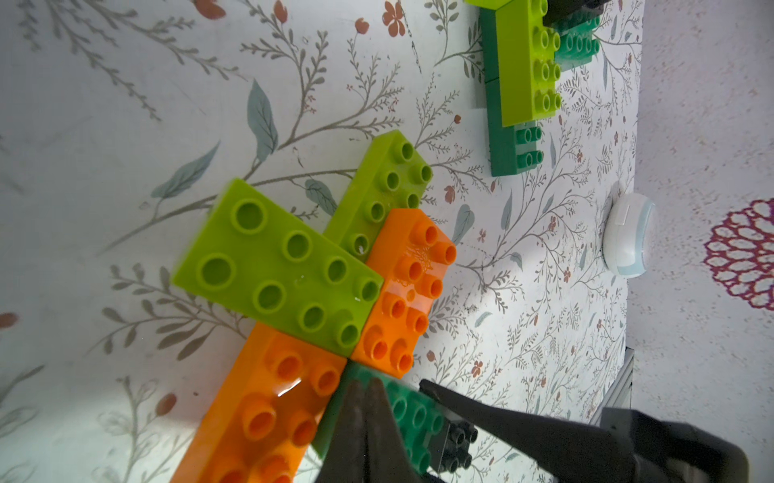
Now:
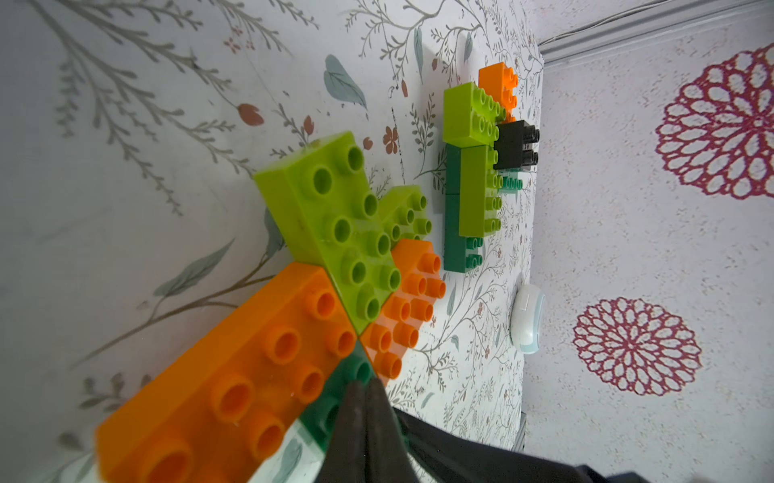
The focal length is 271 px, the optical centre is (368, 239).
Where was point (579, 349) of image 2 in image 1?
[715, 270]
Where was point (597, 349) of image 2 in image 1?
[744, 267]
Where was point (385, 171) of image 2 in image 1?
[392, 59]
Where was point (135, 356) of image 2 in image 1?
[149, 250]
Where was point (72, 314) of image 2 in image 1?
[85, 213]
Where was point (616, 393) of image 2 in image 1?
[772, 320]
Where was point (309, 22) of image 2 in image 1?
out of view
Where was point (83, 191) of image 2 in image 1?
[64, 102]
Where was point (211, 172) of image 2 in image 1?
[179, 74]
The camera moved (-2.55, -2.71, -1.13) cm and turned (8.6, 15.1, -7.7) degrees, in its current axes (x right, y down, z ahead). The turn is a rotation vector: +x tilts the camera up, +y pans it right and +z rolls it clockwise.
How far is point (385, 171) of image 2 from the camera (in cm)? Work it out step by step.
In image 1: (392, 59)
Lens distortion: small, but non-square pixels can throw off triangulation
Estimated depth ~ 15.8 cm
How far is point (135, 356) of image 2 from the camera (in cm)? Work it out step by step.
In image 1: (149, 250)
Lens distortion: small
Without the rotation = (149, 250) rotated by (-8.6, -15.1, 7.7) degrees = (-12, 256)
Shift in x = -12 - 135 = -147 px
Pixels from centre = -12 - 368 = -380 px
Depth = (focal length * move right - pixels from centre * move ahead) / shift = (271 * (-2.55) - (-380) * (-1.13)) / (-147) = (-691.05 - 429.4) / (-147) = -1120.45 / (-147) = 7.6 cm
